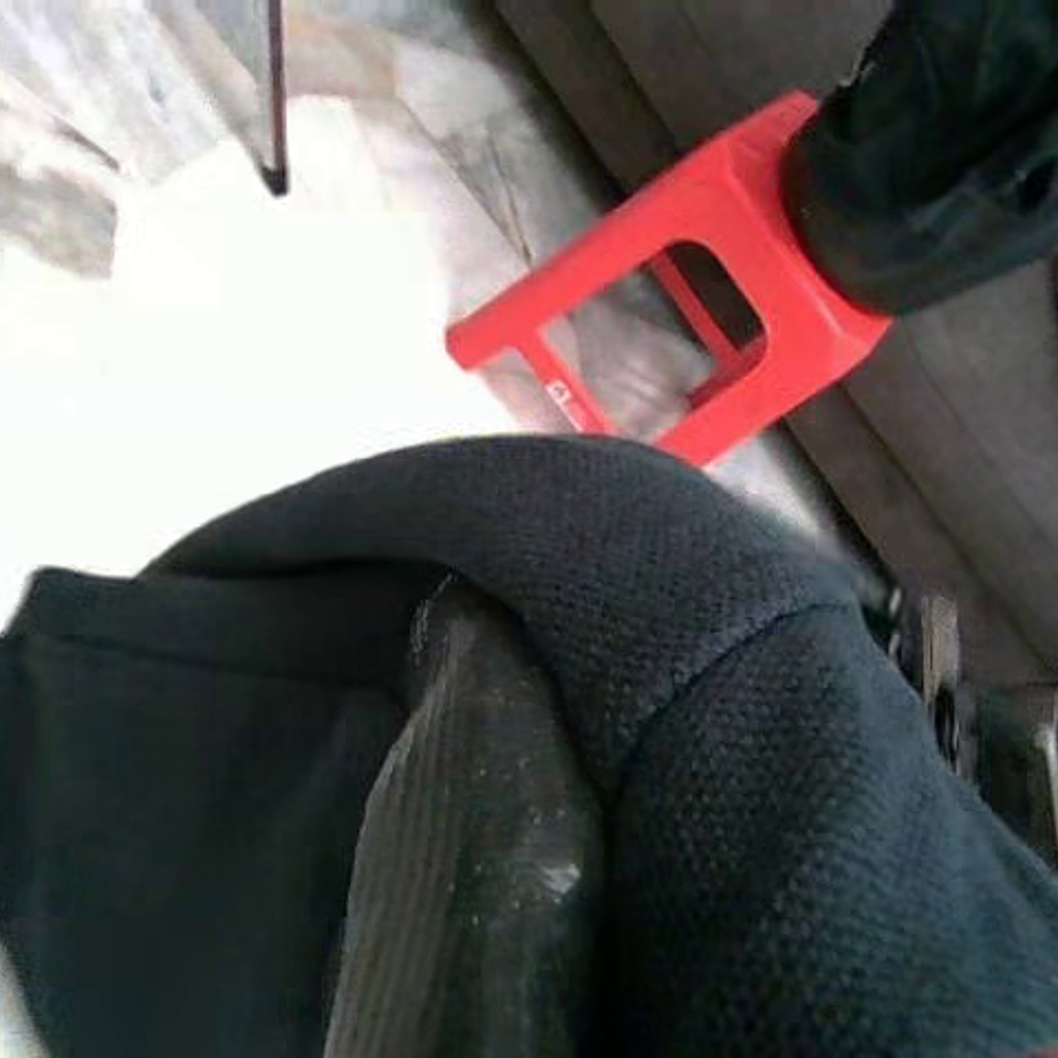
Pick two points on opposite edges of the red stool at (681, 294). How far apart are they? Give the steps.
True size ≈ 27.1 cm
Edges: (620, 210), (772, 421)
Size in the image = √((772 - 620)² + (421 - 210)²) = 260 px
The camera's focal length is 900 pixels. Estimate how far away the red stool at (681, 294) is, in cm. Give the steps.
Distance = focal length × true size / size in the image = 900 × 27.1 / 260 = 93.8 cm
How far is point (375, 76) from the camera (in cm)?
115.8
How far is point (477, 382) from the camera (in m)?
1.121
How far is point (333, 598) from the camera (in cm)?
11.6
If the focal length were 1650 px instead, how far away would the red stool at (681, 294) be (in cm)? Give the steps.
Distance = focal length × true size / size in the image = 1650 × 27.1 / 260 = 172.0 cm
